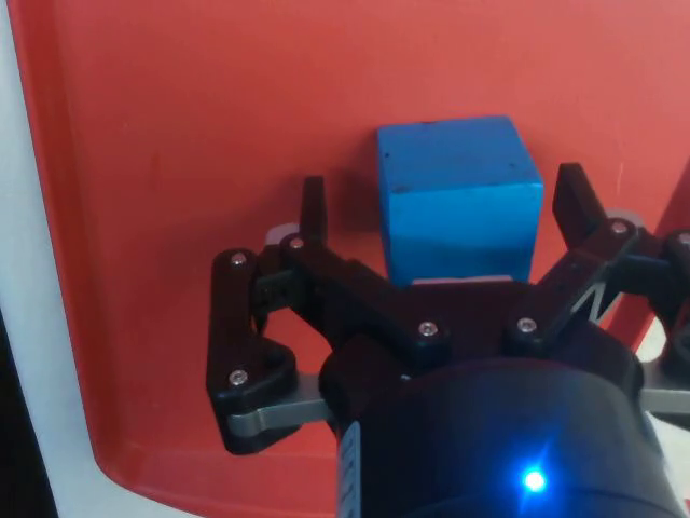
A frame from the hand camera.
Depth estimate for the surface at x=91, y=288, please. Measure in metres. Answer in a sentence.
From the viewpoint of this photo, the surface at x=91, y=288 is 0.287 m away.
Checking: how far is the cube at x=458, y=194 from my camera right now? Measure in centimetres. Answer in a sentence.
The camera is separated from the cube at x=458, y=194 by 20.0 cm.
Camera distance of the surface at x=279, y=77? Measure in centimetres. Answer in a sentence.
Along the camera's viewing axis, the surface at x=279, y=77 is 23.7 cm out.
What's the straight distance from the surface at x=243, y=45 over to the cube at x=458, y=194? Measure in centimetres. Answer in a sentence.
The actual distance between the surface at x=243, y=45 and the cube at x=458, y=194 is close to 9.4 cm.
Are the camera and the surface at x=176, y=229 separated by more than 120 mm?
Yep
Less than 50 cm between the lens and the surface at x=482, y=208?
Yep
